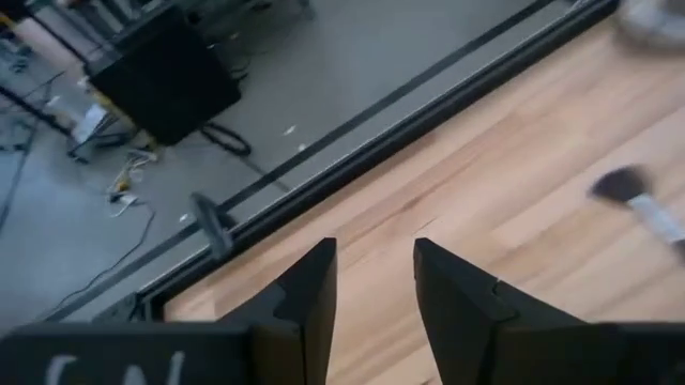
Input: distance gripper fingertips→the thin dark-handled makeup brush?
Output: ~0.269 m
